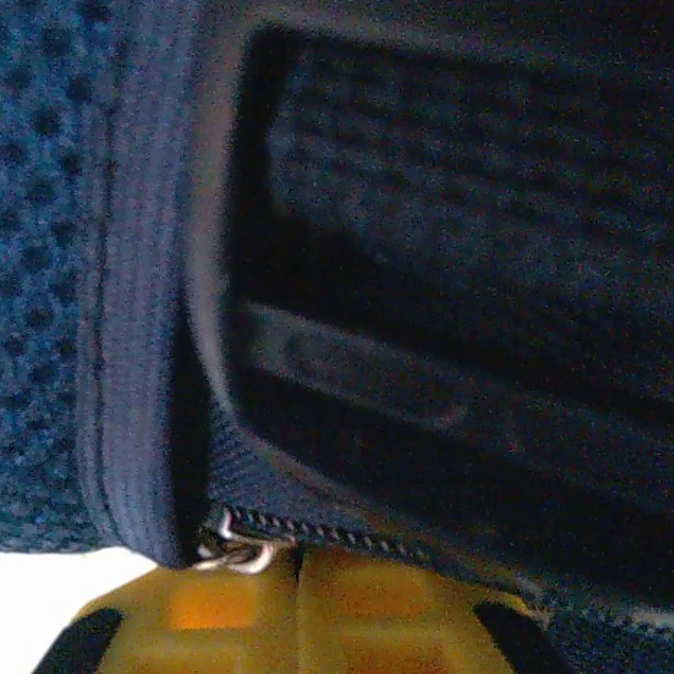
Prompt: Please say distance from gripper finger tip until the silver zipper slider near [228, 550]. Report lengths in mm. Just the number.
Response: 27

